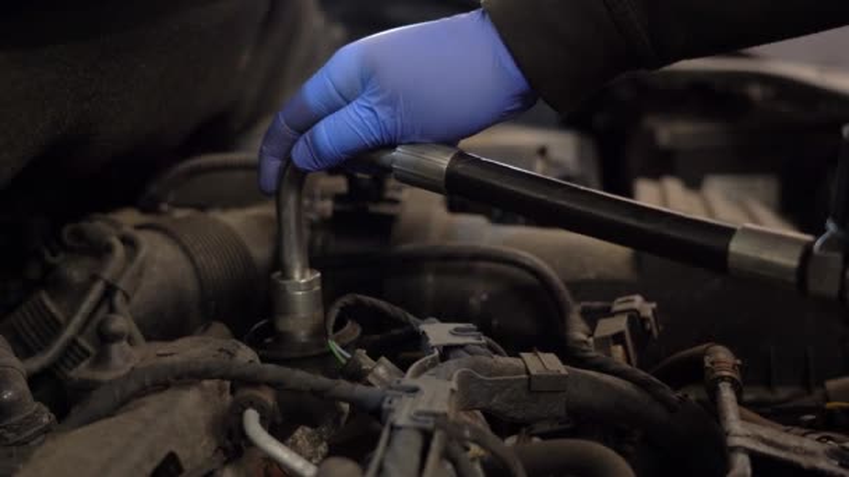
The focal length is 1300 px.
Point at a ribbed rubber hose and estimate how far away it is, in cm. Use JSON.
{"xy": [215, 371], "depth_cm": 70.1}
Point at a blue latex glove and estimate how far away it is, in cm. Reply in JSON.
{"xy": [397, 94], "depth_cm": 83.2}
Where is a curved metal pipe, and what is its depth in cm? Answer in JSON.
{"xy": [292, 225], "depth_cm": 82.9}
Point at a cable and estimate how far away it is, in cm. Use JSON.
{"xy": [555, 292], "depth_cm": 86.3}
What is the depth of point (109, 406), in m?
0.70
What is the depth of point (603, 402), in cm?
76.0
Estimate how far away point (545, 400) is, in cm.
74.1
